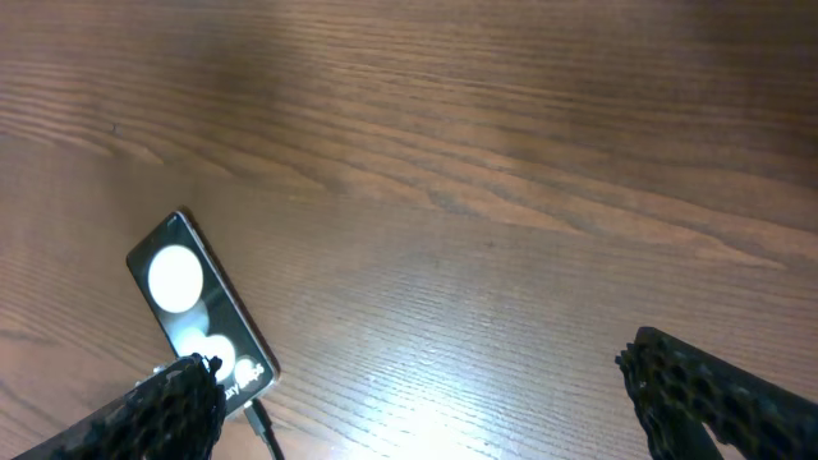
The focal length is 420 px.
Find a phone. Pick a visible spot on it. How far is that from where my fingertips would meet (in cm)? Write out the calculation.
Where the fingertips would meet: pixel (404, 380), depth ≈ 9.5 cm
Phone: pixel (197, 307), depth ≈ 33.1 cm
Ahead = object depth - fingertip depth = 33.1 - 9.5 = 23.6 cm
Right of the fingertips ≈ -16.6 cm
Down from the fingertips ≈ 2.9 cm
Total distance = √(ahead² + right² + down²) = √(23.6² + (-16.6)² + 2.9²) = 29.0 cm
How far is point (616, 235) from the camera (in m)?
0.256
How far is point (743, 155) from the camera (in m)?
0.240
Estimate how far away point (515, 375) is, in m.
0.267
